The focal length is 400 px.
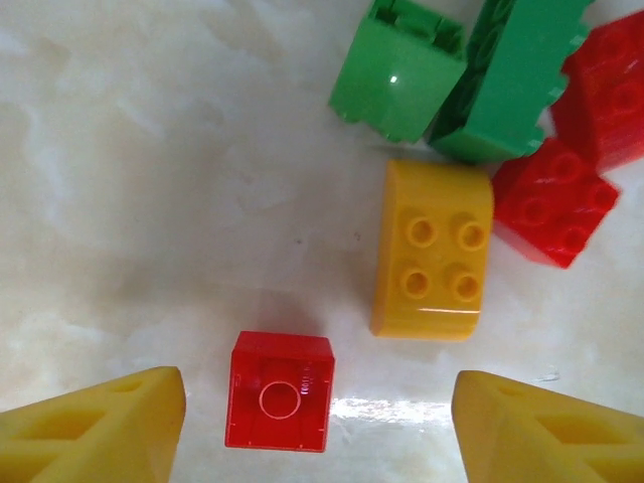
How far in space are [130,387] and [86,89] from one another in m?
0.104

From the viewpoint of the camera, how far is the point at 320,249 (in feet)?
0.466

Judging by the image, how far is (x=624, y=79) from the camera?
0.397 feet

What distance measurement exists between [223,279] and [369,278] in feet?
0.172

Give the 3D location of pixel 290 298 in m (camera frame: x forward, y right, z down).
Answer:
(0.143, -0.009, 0.019)

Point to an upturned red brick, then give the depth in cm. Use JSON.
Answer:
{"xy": [280, 390], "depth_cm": 12.2}

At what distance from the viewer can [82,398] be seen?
7.4 centimetres

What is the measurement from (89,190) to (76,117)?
2.5cm

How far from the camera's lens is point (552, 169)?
0.120 meters

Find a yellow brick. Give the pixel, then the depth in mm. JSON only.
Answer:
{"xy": [433, 252], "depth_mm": 124}

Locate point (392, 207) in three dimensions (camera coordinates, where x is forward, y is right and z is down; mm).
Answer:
(127, 25, -12)

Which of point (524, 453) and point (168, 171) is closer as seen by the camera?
point (524, 453)

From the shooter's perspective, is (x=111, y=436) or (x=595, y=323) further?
(x=595, y=323)

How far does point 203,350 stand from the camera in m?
0.143

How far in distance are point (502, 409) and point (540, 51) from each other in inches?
3.76

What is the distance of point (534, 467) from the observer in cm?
6.2

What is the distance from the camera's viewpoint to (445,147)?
13.3 centimetres

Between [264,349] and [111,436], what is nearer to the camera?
[111,436]

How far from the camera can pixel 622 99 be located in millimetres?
122
